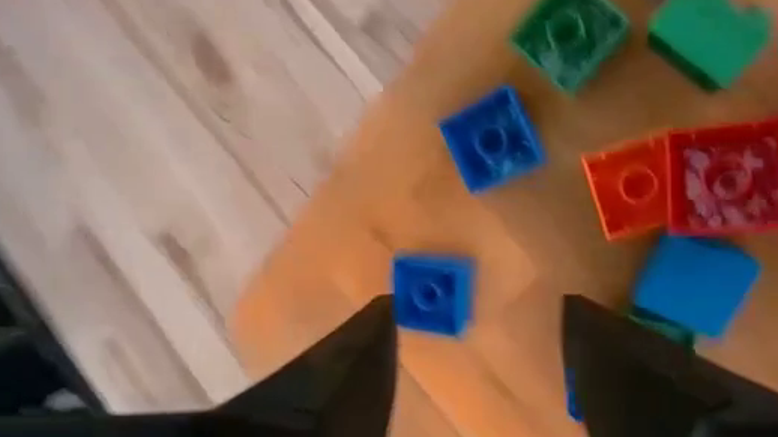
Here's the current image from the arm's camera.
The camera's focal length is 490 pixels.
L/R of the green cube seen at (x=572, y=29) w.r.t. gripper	right
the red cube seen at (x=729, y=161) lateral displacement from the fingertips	right: 83 millimetres
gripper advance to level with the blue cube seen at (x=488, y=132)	100 millimetres
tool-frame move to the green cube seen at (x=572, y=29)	right: 38 millimetres, up: 63 millimetres, forward: 98 millimetres
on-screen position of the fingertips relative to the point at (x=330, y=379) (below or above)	above
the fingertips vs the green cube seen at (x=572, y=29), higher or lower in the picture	lower
